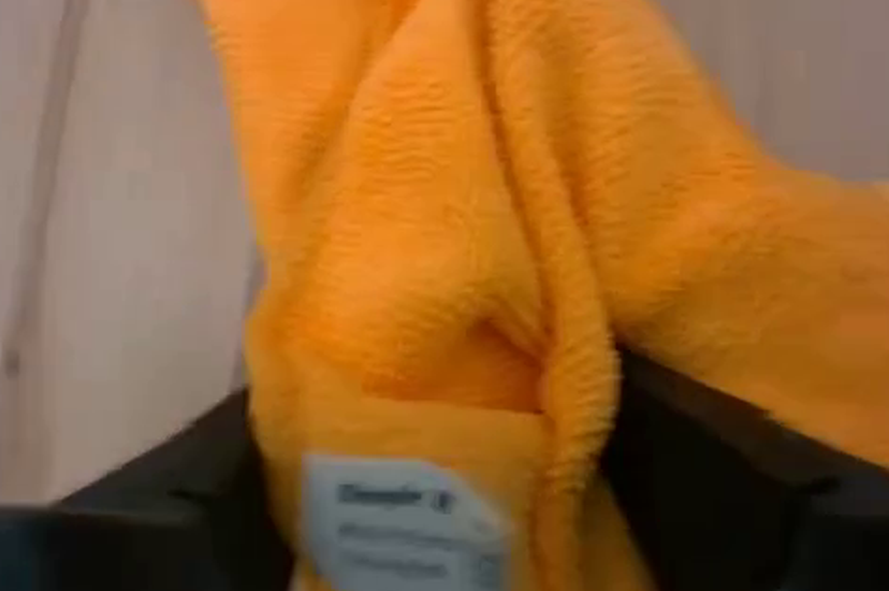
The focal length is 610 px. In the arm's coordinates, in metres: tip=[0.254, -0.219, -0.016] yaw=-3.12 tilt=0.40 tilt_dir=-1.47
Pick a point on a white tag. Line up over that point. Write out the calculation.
White tag: at (405, 539)
Where the gripper would land: (452, 379)
Offset right in the picture ≈ -0.008 m
Offset up in the picture ≈ -0.016 m
Picture right, in the arm's axes = (cos(yaw), sin(yaw)) = (cos(-3.12), sin(-3.12)) = (-1.000, -0.022)
Picture up, in the arm's axes = (-sin(yaw), cos(yaw)) = (0.022, -1.000)
Move = offset right × picture right + offset up × picture up = -0.008 × (-1.000, -0.022) + (-0.016) × (0.022, -1.000) = (0.008, 0.016) m
Goal = tip + move = (0.254, -0.219) + (0.008, 0.016) = (0.262, -0.203) m
Length of the move = √(0.008² + 0.016²) = 0.018 m
Lined up to begin with (within 0.02 m)? 0.018 < 0.02, so yes
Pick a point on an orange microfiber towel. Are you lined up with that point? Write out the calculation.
Orange microfiber towel: at (530, 212)
Where the gripper would land: (452, 379)
Offset right in the picture ≈ 0.010 m
Offset up in the picture ≈ 0.026 m
Picture right, in the arm's axes = (cos(yaw), sin(yaw)) = (cos(-3.12), sin(-3.12)) = (-1.000, -0.022)
Picture up, in the arm's axes = (-sin(yaw), cos(yaw)) = (0.022, -1.000)
Move = offset right × picture right + offset up × picture up = 0.010 × (-1.000, -0.022) + 0.026 × (0.022, -1.000) = (-0.009, -0.026) m
Goal = tip + move = (0.254, -0.219) + (-0.009, -0.026) = (0.245, -0.245) m
Length of the move = √((-0.009)² + (-0.026)²) = 0.028 m
Lined up (within 0.02 m)? 0.028 ≥ 0.02, so no
